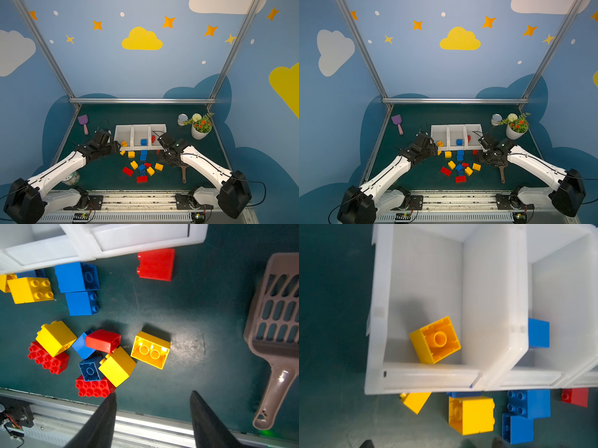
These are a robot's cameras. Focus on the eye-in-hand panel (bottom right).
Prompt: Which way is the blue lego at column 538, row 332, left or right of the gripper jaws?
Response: right

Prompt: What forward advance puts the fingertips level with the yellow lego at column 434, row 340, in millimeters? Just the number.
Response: 96

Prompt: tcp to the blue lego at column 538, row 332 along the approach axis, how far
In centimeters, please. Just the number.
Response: 14.4

